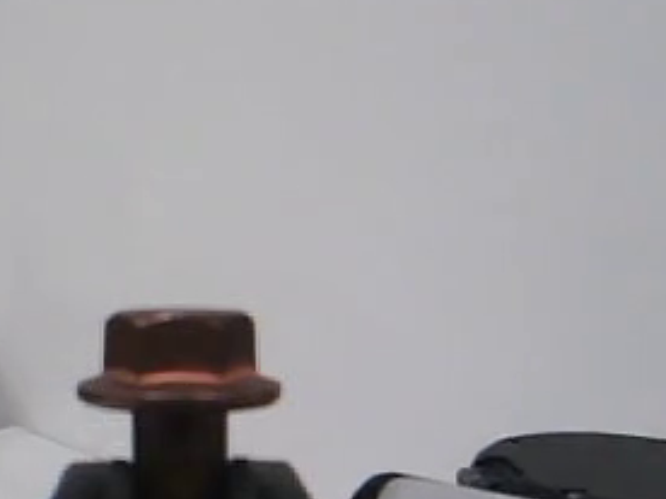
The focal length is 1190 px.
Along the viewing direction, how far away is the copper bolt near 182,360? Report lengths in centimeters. 11.1 centimeters from the camera.
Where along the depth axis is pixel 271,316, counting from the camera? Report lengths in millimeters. 828 millimeters from the camera.
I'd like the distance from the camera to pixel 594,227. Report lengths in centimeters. It's roughly 74.7 centimeters from the lens.
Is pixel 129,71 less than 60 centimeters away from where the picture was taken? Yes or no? No
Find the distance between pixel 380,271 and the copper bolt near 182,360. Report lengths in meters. Just about 0.688 meters.
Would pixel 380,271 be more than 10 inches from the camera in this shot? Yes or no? Yes
